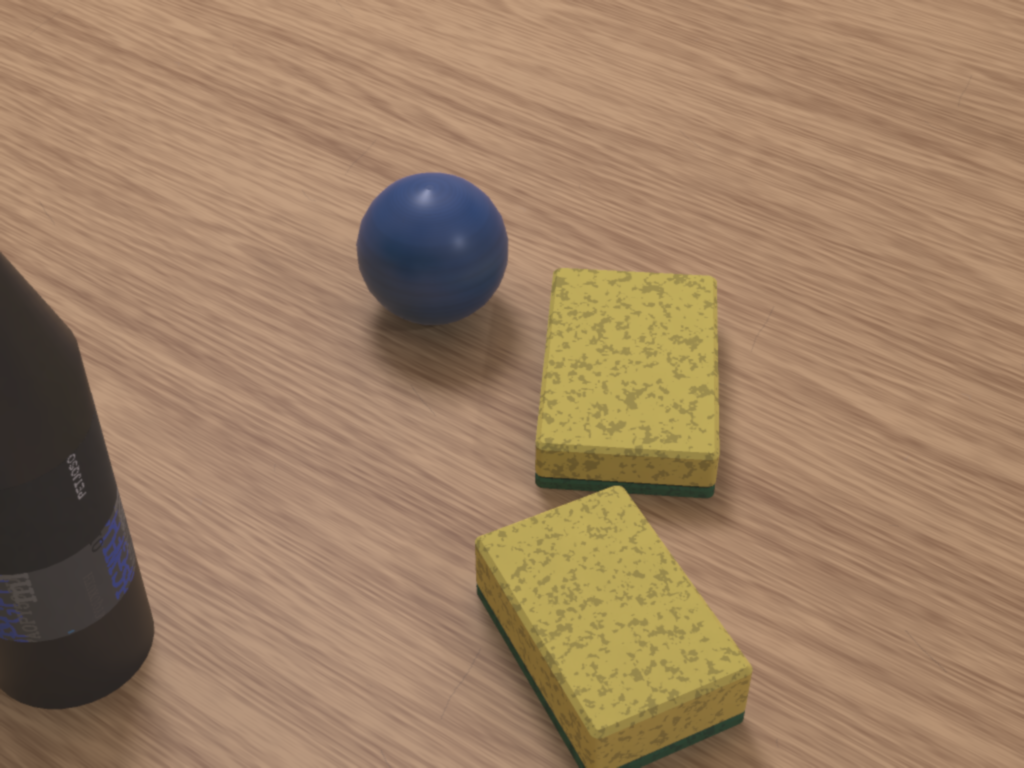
Seen from the camera, the sponge near [630, 384] lies at a depth of 0.621 meters.
The depth of the ball near [432, 248] is 0.638 meters.
Measured point to point, the sponge near [630, 384] and pixel [1016, 293] are 0.203 meters apart.
The estimated depth of pixel [643, 557] from the camera is 0.548 meters.
The image puts pixel [1016, 293] at a depth of 0.699 meters.
